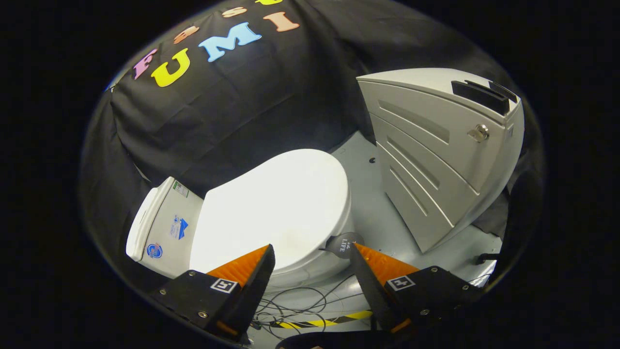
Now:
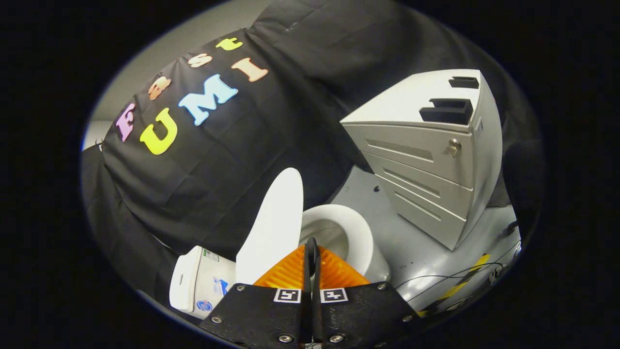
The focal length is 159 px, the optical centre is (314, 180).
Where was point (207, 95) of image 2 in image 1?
[229, 38]
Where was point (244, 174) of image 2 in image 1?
[243, 113]
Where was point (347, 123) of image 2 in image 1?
[364, 79]
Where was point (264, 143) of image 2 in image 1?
[273, 85]
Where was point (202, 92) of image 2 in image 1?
[226, 35]
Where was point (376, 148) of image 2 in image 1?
[387, 113]
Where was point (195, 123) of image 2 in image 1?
[209, 60]
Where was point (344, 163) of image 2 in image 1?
[348, 126]
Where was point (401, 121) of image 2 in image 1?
[427, 88]
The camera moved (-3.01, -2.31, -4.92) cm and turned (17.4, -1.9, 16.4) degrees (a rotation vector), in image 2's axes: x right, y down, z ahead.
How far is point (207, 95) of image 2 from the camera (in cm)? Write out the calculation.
Match in image 1: (229, 38)
Lens distortion: too large to triangulate
Estimated depth ≈ 73.9 cm
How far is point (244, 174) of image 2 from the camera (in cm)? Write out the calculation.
Match in image 1: (243, 113)
Lens distortion: too large to triangulate
Estimated depth ≈ 95.1 cm
